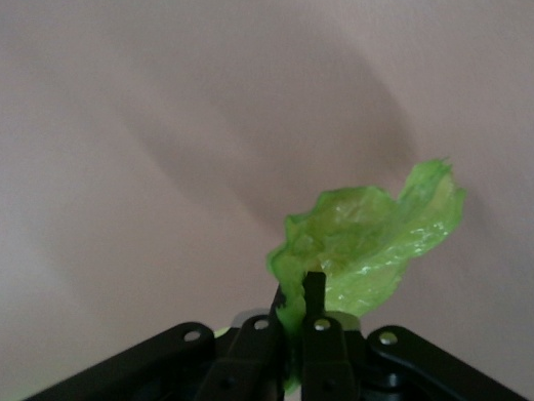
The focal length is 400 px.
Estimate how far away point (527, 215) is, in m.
0.226
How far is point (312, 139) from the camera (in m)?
0.246
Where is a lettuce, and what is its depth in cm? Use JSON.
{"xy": [370, 242], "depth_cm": 15.8}
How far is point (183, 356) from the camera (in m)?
0.103
